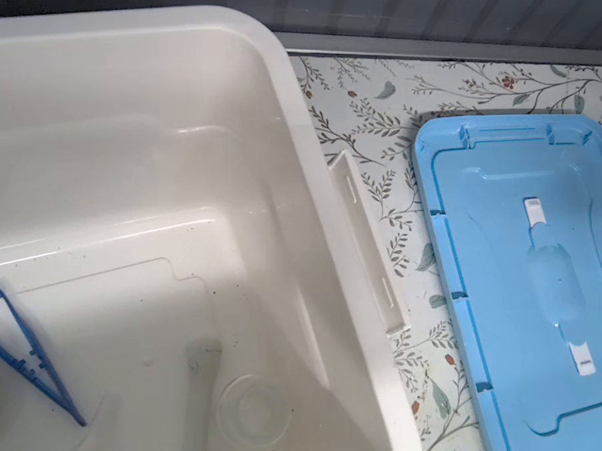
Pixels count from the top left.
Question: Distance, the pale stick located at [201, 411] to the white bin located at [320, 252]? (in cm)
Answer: 17.6 cm

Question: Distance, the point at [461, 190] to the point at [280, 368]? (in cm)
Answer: 23.2 cm

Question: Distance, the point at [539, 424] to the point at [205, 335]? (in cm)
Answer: 28.4 cm

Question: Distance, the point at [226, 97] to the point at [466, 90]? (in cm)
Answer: 32.7 cm

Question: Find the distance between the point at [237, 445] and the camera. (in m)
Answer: 0.312 m

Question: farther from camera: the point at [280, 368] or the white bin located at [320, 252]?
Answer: The point at [280, 368]

